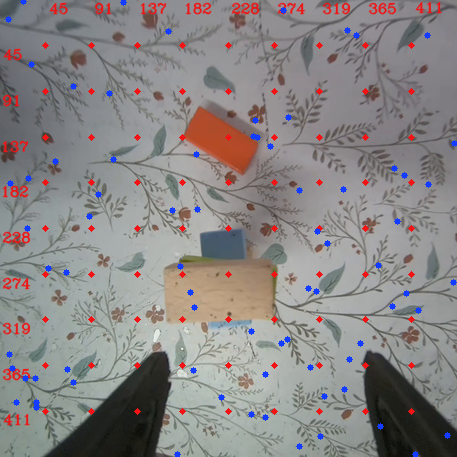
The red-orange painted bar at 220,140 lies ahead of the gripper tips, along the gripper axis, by 17 cm.
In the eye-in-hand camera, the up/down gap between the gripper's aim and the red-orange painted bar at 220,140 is 5 cm up.
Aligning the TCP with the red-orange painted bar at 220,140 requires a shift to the left.
